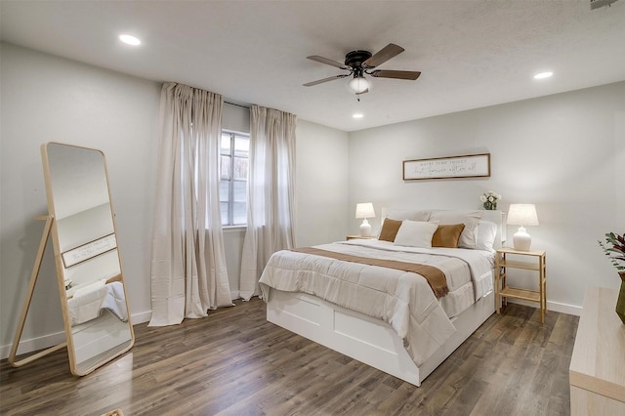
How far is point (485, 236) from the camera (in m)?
3.629
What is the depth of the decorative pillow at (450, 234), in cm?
360.2
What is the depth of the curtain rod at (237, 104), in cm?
404.9
